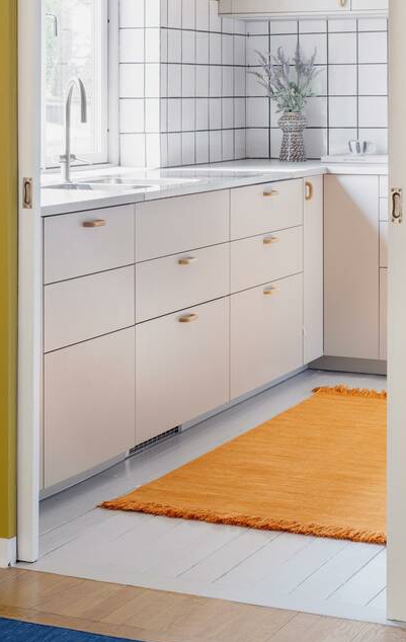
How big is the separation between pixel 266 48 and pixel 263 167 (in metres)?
0.97

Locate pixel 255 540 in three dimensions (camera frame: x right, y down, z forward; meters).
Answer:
(0.15, 0.61, 3.63)

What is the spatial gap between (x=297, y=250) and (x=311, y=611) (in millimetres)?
2660

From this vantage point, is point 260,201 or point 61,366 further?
point 260,201

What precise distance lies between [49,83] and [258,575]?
239 cm

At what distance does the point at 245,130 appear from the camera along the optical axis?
643 centimetres

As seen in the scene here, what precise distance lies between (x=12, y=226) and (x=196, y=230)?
1.37m

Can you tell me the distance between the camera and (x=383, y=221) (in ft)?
18.5

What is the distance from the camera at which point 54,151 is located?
198 inches

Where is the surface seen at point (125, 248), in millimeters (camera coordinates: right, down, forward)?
(-243, -226, 4087)

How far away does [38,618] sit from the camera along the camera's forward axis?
3019 millimetres

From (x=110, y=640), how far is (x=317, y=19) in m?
3.98

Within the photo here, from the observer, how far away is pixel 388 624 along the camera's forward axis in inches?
118

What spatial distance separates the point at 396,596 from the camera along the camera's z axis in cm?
300

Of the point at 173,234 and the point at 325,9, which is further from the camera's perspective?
the point at 325,9

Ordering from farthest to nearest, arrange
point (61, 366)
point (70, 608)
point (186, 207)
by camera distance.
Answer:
point (186, 207) → point (61, 366) → point (70, 608)

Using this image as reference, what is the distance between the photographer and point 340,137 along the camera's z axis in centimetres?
625

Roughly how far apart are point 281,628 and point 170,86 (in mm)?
3041

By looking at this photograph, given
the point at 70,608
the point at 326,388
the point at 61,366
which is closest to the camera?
the point at 70,608

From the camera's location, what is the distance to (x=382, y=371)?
592 centimetres

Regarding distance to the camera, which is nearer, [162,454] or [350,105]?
[162,454]

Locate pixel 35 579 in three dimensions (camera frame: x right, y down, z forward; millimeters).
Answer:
(-419, 648, 3279)

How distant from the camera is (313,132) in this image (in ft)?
20.6
